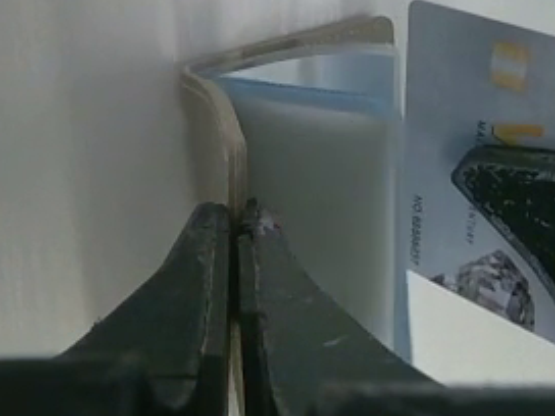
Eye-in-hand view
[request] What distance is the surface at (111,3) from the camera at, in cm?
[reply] About 19.1 cm.
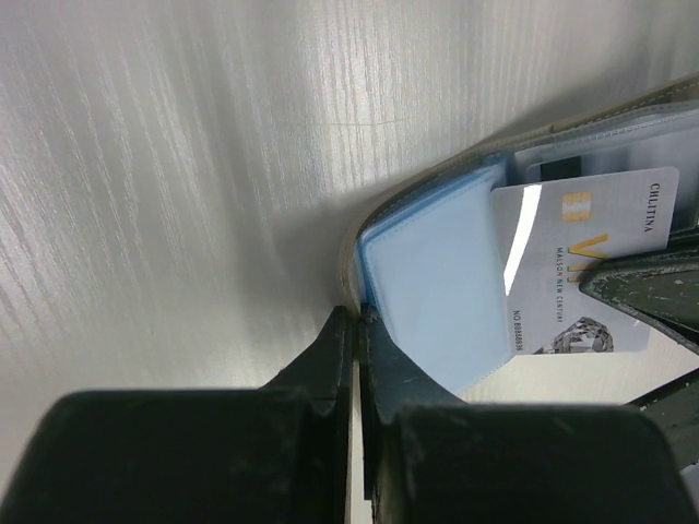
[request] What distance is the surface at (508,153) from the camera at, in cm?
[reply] About 14.4 cm.
